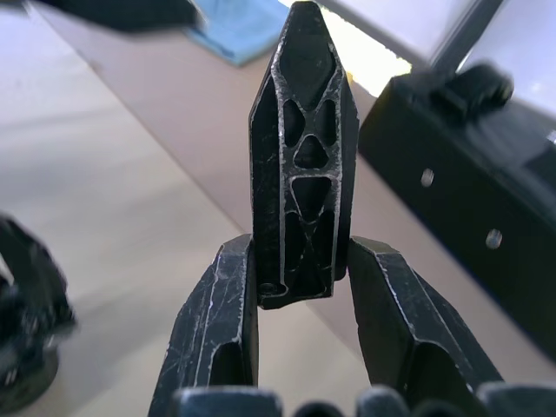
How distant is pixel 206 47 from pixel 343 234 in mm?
470

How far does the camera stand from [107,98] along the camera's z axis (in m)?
0.35

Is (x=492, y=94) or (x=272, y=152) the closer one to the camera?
(x=272, y=152)

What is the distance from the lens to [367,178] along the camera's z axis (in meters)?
0.39

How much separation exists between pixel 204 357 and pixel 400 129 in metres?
0.35

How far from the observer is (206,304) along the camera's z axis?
66 mm

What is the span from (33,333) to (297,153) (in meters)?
0.15

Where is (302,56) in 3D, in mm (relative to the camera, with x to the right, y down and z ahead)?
(6, -37, 83)

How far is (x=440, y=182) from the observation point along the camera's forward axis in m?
0.34

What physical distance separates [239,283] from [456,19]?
0.67 metres

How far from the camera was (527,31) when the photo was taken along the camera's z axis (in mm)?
524

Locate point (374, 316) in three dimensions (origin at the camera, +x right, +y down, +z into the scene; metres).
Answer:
(0.021, 0.023, 0.074)

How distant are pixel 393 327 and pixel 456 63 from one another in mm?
677

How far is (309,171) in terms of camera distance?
8.4 cm

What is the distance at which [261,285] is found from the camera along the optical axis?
3.55 inches

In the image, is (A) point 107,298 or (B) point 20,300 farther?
(A) point 107,298

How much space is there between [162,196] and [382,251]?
0.831 feet

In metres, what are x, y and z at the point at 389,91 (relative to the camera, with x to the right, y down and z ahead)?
(0.115, -0.123, 0.355)

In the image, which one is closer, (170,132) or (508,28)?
(170,132)

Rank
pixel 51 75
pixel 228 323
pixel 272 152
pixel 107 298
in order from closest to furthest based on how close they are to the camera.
pixel 228 323, pixel 272 152, pixel 107 298, pixel 51 75

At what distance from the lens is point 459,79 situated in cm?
36.1

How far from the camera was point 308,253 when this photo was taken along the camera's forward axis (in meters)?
0.09

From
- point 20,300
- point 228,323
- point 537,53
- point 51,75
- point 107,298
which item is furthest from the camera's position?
point 537,53
